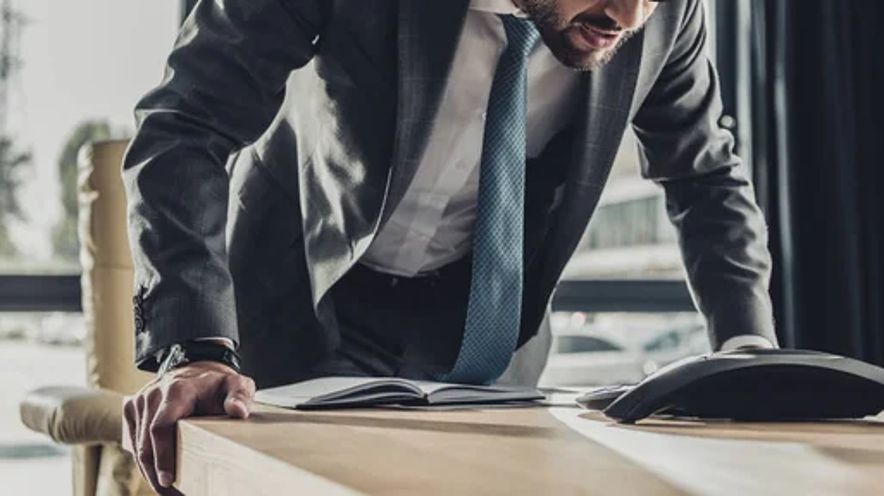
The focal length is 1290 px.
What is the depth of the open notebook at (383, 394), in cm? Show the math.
Endpoints: (256, 392), (544, 394)
Actual size ≈ 22.2 cm
Size in the image = √((544 - 256)² + (394 - 392)²) = 288 px
Depth = focal length · actual size / size in the image = 1290 · 22.2 / 288 = 99.4 cm
